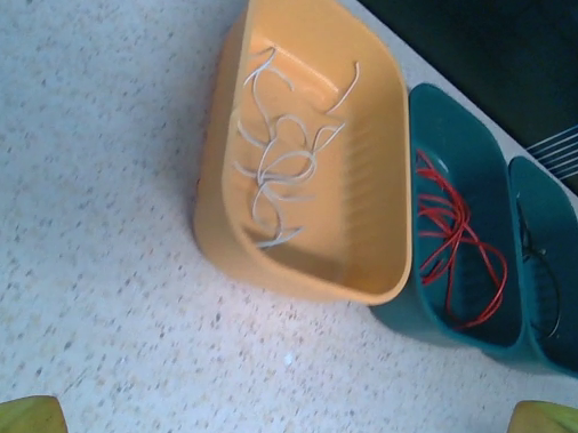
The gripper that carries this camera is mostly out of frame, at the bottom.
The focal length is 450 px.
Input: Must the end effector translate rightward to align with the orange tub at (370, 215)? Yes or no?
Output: Yes.
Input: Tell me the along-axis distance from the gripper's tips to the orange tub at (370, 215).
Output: 0.282 meters.
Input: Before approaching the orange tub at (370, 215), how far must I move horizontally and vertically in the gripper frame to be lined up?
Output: 0.070 meters right, 0.063 meters down.
